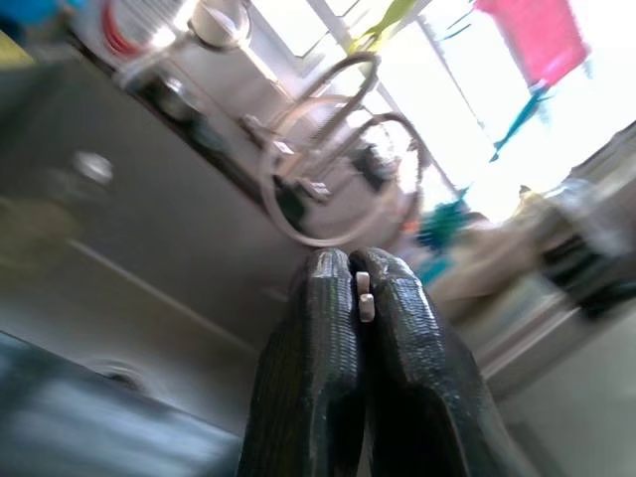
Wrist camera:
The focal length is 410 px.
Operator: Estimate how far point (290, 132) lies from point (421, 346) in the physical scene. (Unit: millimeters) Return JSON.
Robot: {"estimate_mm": 574}
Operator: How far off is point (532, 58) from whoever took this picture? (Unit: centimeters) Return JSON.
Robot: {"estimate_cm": 62.1}
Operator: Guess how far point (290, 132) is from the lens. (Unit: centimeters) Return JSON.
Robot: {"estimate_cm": 60.4}
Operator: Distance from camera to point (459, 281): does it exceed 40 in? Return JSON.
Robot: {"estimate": false}
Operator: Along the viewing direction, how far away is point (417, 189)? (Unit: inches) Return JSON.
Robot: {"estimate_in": 22.2}
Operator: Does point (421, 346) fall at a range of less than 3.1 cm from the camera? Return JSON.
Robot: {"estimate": false}
